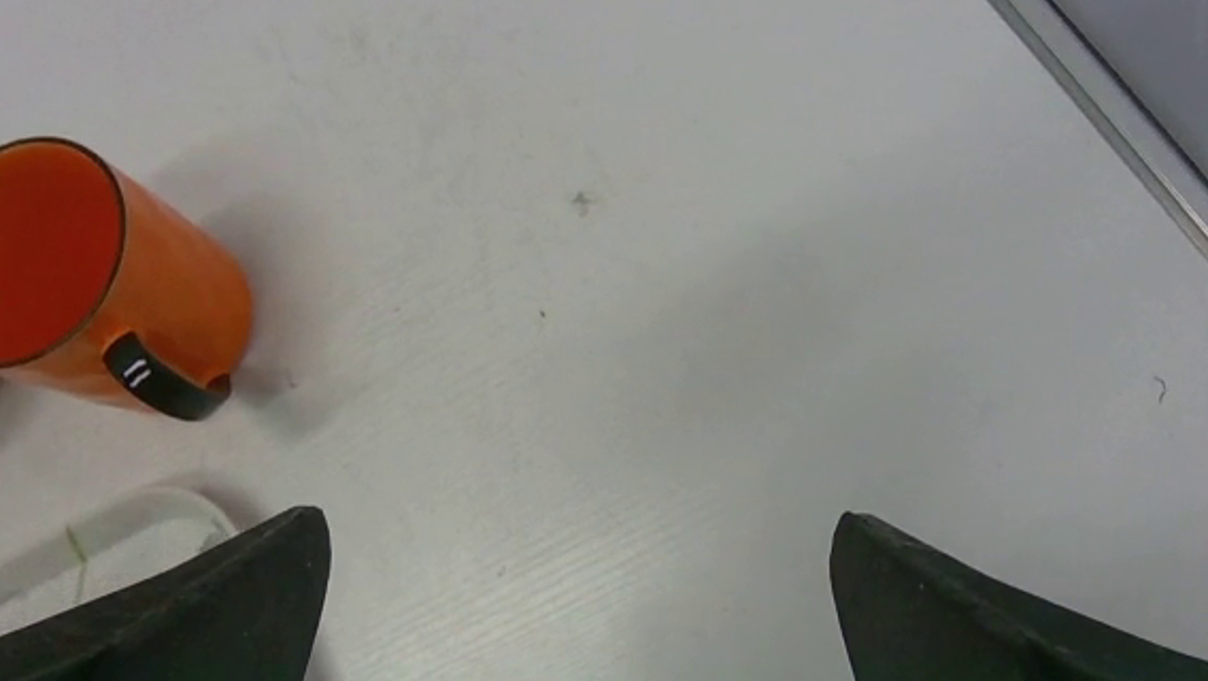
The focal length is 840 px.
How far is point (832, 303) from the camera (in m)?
0.316
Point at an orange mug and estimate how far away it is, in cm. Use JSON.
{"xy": [62, 277], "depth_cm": 29.9}
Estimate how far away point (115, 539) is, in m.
0.345
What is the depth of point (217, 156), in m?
0.382
